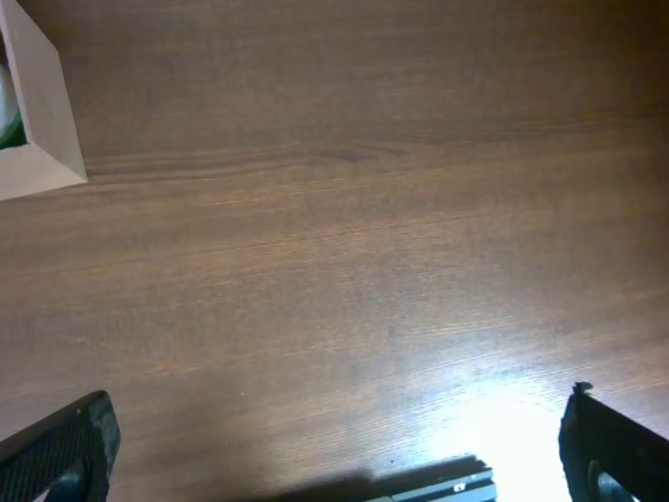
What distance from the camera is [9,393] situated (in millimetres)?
394

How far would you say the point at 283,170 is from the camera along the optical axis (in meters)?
0.451

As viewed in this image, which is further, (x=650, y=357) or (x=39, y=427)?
(x=650, y=357)

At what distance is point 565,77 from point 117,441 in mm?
567

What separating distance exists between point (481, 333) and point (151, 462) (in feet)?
1.093

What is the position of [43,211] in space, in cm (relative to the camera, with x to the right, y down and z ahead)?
(-26.8, -3.7, 41.7)

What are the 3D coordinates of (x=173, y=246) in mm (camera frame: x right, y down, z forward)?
(-151, -5, 428)

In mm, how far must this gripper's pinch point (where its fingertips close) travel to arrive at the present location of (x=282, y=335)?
343

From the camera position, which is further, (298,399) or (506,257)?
(506,257)

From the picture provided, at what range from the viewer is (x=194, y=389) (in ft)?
1.360

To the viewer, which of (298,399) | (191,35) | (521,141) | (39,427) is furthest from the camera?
(521,141)

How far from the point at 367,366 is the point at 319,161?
208 millimetres

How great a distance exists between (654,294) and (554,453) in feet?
0.678

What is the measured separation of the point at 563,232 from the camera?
1.583ft

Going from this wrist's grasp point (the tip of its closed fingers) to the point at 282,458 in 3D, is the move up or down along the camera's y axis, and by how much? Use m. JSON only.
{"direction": "down", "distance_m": 0.156}

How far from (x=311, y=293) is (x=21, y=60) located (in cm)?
30.1

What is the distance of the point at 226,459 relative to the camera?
0.410 metres

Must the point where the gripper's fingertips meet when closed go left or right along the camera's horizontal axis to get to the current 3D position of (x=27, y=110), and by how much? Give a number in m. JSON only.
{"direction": "left", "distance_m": 0.227}

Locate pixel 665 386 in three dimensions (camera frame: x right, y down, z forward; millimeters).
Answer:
(355, 146, 476)

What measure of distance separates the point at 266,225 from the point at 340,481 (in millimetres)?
251

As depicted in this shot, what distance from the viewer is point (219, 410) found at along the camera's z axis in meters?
0.415

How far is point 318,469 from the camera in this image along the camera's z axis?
0.419m

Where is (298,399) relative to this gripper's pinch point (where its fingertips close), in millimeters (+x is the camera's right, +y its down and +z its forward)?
(-34, 105, 330)

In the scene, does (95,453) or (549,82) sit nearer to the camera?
(95,453)

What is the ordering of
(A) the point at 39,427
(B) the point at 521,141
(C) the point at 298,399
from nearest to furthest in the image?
(A) the point at 39,427, (C) the point at 298,399, (B) the point at 521,141

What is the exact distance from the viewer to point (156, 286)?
42.2cm

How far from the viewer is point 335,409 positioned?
0.428 m
